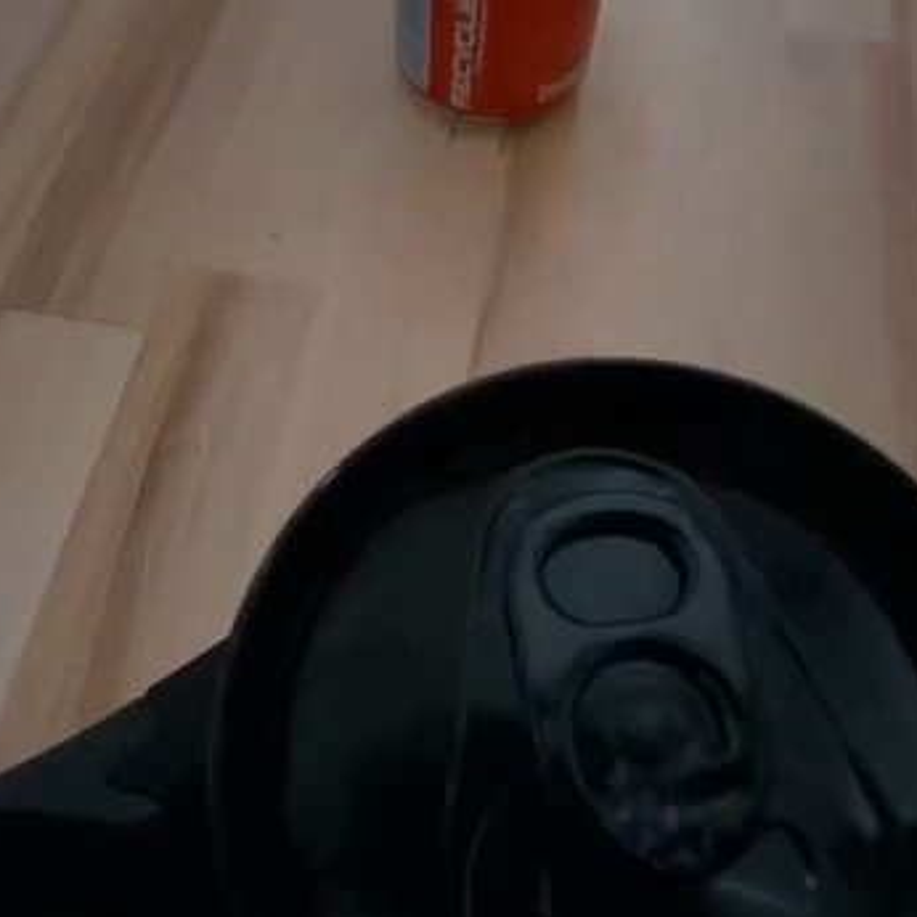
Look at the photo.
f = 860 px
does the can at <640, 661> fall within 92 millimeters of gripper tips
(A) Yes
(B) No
A
